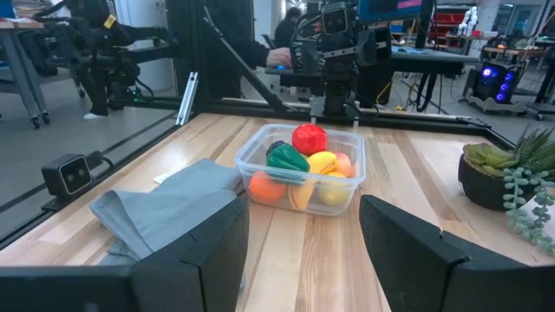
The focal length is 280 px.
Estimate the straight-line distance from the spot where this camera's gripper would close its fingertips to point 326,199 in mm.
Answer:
255

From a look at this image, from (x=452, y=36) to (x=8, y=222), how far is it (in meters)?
6.420

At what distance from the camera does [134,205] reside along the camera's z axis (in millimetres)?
320

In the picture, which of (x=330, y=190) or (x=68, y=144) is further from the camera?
(x=68, y=144)

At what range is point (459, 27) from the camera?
499.6 centimetres

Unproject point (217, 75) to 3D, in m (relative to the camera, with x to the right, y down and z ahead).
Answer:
(-0.169, -0.226, 0.774)

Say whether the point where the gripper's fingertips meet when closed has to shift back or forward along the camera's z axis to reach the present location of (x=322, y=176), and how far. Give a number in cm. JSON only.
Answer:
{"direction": "forward", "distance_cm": 22.2}

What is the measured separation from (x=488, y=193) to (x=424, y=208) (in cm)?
8.7

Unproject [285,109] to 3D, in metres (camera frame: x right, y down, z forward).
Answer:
(0.019, -0.126, 0.737)

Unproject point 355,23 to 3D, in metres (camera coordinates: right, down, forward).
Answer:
(0.158, -0.274, 0.571)

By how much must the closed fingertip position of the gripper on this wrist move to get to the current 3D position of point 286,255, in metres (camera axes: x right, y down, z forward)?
(-0.002, 0.089, 0.201)

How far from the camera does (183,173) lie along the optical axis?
44.6 cm

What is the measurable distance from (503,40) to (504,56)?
1.248 ft

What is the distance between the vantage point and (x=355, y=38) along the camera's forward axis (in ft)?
1.896

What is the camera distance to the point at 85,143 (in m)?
2.458

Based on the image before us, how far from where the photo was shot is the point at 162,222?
0.305 meters

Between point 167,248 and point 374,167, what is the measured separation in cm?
49.0

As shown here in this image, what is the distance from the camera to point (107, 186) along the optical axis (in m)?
0.417

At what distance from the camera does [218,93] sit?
808 mm

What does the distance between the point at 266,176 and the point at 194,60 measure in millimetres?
498

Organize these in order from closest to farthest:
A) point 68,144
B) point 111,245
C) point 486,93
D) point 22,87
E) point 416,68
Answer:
point 111,245
point 416,68
point 68,144
point 22,87
point 486,93

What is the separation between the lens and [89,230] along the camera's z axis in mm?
331

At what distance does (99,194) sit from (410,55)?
3.504 ft

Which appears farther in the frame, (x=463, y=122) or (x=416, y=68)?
(x=416, y=68)

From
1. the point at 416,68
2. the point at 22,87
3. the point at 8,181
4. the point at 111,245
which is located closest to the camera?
the point at 111,245

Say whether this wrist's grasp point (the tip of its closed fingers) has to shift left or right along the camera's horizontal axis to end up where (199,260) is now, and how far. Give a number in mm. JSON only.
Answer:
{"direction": "left", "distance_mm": 28}

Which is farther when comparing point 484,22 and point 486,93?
point 484,22
